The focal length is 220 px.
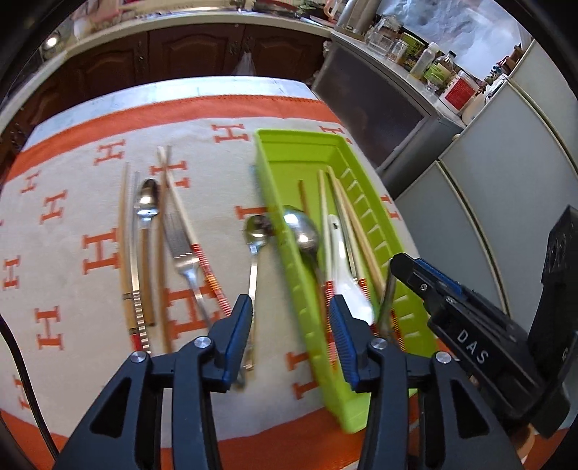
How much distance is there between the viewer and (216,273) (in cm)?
19.1

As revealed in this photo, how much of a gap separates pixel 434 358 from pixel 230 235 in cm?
19.1

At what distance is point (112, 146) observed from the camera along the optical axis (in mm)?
213

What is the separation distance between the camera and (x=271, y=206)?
0.688 ft

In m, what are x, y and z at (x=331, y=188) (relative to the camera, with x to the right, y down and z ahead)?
(0.054, -0.071, 0.269)

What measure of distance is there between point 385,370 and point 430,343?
0.163 metres

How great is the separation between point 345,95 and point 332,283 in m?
0.801

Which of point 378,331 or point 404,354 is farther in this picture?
point 378,331

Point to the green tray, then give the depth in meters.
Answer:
(289,170), 0.265 meters

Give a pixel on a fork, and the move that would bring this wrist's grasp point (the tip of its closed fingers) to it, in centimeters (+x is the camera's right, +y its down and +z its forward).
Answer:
(181, 250), offset (-9.7, -3.0, 5.7)

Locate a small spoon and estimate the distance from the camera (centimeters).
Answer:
(255, 235), 20.9 centimeters

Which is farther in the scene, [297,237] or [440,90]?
[440,90]

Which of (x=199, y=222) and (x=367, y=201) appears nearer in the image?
(x=199, y=222)

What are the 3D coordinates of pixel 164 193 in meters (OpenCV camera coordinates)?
(-0.129, -0.054, 0.203)

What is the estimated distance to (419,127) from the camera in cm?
46.8

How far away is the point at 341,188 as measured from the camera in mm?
268

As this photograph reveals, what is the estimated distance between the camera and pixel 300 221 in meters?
0.219

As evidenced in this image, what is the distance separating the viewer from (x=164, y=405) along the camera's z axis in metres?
0.127

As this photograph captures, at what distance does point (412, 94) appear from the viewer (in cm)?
44.0

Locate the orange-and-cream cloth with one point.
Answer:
(72, 224)

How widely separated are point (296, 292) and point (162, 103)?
360mm
